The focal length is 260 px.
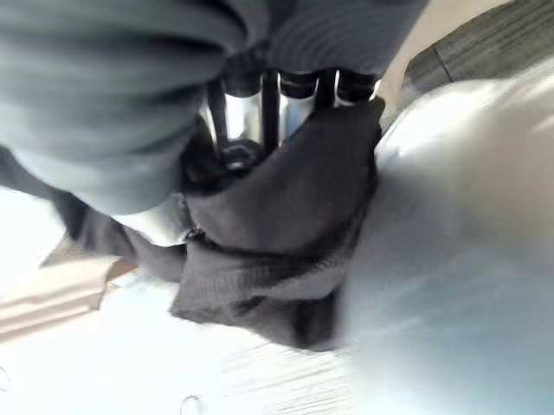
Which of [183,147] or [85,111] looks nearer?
[85,111]

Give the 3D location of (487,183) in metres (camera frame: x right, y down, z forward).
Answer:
(0.085, -0.013, 0.101)

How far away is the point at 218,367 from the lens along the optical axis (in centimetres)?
88.5

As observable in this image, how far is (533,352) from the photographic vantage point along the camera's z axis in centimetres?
6.9

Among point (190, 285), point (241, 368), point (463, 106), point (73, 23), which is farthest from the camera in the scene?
point (241, 368)

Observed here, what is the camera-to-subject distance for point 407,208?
0.387 ft

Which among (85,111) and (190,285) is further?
(190,285)

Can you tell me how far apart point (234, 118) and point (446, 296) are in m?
0.099

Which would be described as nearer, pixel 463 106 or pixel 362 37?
pixel 362 37

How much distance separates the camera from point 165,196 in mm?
83

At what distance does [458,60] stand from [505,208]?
64.2 cm

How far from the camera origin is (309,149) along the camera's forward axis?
0.079 meters

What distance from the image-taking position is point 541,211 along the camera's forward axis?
3.16 inches

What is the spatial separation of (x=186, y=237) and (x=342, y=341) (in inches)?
3.38

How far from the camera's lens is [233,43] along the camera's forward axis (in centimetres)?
5.2

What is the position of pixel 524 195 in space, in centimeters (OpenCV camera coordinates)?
(8.8, -0.8, 9.0)

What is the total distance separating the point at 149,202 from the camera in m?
0.082

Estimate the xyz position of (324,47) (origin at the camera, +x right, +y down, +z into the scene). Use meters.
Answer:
(0.014, -0.043, 0.066)

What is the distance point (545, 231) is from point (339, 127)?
2.58 inches

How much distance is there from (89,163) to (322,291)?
83 mm

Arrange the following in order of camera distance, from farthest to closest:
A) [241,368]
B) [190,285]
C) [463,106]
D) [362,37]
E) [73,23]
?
[241,368], [463,106], [190,285], [362,37], [73,23]

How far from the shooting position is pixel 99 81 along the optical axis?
0.044 metres
